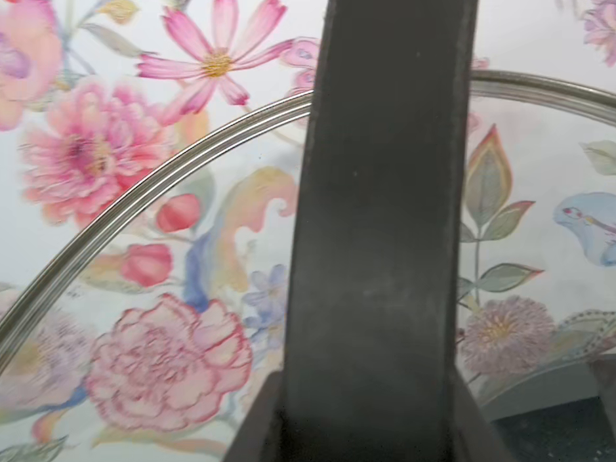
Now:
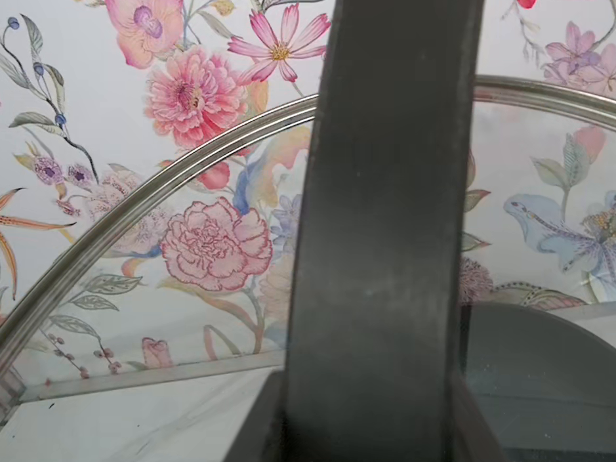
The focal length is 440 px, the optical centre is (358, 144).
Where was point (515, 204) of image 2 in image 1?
[568, 210]
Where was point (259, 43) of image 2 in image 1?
[184, 57]
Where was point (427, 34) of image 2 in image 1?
moved
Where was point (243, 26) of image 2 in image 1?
[155, 35]
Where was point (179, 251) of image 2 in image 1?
[115, 387]
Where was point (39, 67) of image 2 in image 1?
out of view
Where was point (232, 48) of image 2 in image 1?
[144, 71]
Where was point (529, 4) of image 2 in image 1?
out of view
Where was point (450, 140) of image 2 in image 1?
moved
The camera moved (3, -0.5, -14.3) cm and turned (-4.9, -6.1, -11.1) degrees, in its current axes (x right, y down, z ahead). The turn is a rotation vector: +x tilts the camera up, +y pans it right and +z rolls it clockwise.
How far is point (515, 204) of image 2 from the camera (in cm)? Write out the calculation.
In image 1: (568, 210)
Lens distortion: small
Corrected for the turn = (568, 210) rotated by (4.9, 6.1, 11.1) degrees = (611, 220)
Shift in x = 611 − 515 = 96 px
Pixels from centre = 611 − 358 = 253 px
Depth = (focal length × move right − pixels from centre × move ahead) / shift = (440 × 3 − 253 × (-14.3)) / 96 = (1320 − (-3617.9)) / 96 = 4937.9 / 96 = 51.4 cm
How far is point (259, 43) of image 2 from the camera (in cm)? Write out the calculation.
In image 1: (184, 57)
Lens distortion: small, but non-square pixels can throw off triangulation
Depth by eye ≈ 44.8 cm
